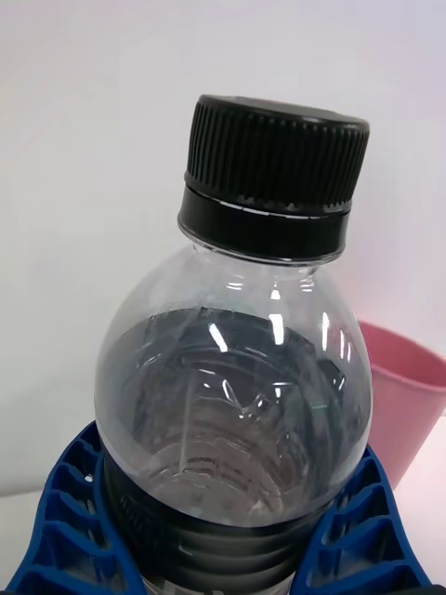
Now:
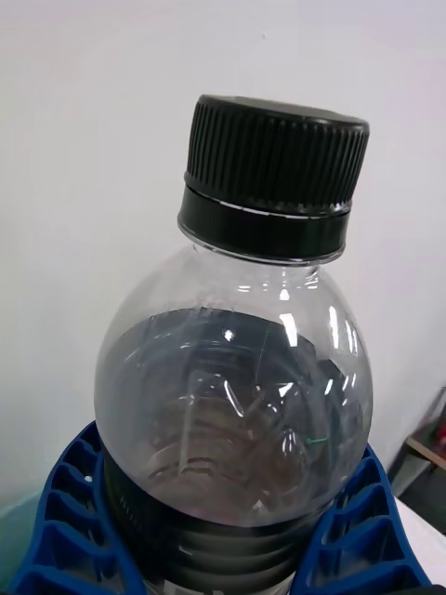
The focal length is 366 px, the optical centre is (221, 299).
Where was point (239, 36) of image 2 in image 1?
out of view
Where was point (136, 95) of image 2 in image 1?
[320, 42]
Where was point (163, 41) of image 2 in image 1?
[339, 4]
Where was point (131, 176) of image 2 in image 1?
[314, 98]
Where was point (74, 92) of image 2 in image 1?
[288, 43]
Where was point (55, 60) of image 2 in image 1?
[280, 25]
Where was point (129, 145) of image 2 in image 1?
[314, 77]
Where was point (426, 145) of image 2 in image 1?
out of view
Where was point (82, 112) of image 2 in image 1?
[290, 56]
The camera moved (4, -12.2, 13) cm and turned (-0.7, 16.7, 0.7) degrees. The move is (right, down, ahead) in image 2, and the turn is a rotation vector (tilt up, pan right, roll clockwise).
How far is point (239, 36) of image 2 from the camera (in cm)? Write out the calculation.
Match in image 1: out of view, so can't triangulate
Depth ≈ 24.6 cm
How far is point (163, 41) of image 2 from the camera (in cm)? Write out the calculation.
Match in image 1: (339, 4)
Lens distortion: small
Without the rotation = (339, 4) rotated by (0.7, -16.7, -0.7) degrees = (226, 10)
Disparity in x = 226 − 163 = 63 px
Pixels from centre = 226 − 221 = 5 px
Depth = (focal length × move right − pixels from centre × move ahead) ÷ disparity = (366 × 4 − 5 × 13) ÷ 63 = (1464 − 65) ÷ 63 = 1399 ÷ 63 = 22.2 cm
